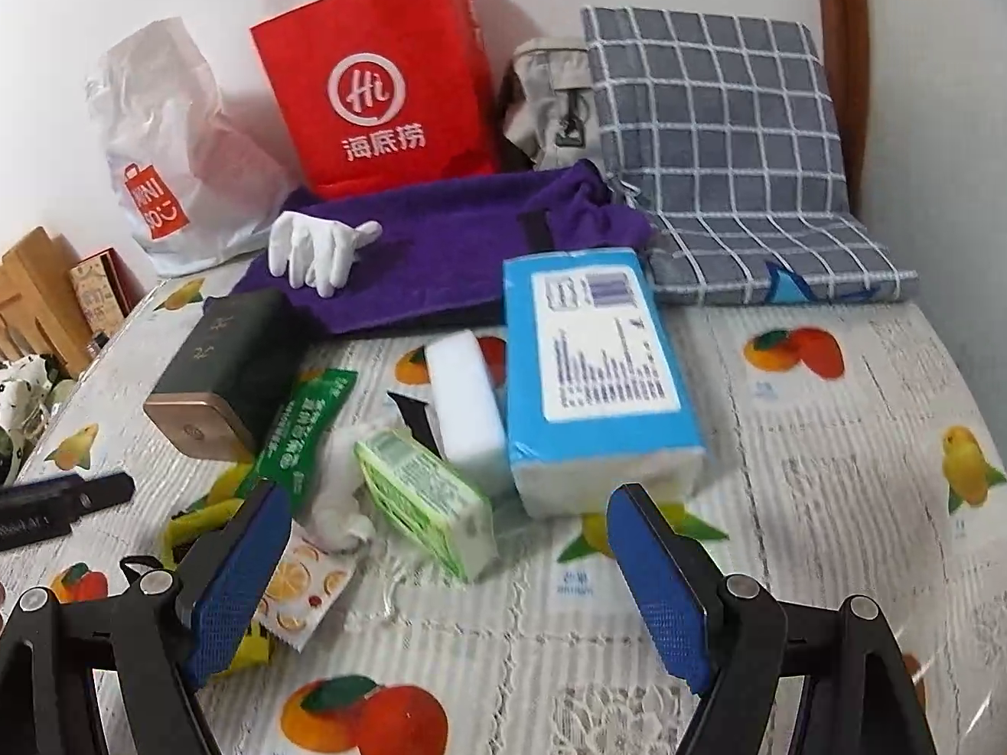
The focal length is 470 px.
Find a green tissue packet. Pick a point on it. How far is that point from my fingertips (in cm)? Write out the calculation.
Where the fingertips would meet: pixel (454, 491), depth: about 12.9 cm
Green tissue packet: pixel (432, 500), depth: about 18.9 cm
Forward = object depth - fingertip depth = 18.9 - 12.9 = 6.0 cm
Right of the fingertips: about -0.8 cm
Down from the fingertips: about 2.1 cm
Total distance = sqrt(forward^2 + right^2 + down^2) = sqrt(6.0^2 + (-0.8)^2 + 2.1^2) = 6.4 cm
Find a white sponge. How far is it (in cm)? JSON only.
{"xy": [467, 401], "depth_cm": 23.1}
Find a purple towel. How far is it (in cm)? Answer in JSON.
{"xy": [441, 253], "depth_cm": 44.2}
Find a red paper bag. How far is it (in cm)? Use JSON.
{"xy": [379, 86], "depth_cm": 43.4}
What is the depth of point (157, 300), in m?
0.545
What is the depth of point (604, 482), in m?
0.203
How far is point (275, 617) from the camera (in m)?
0.203
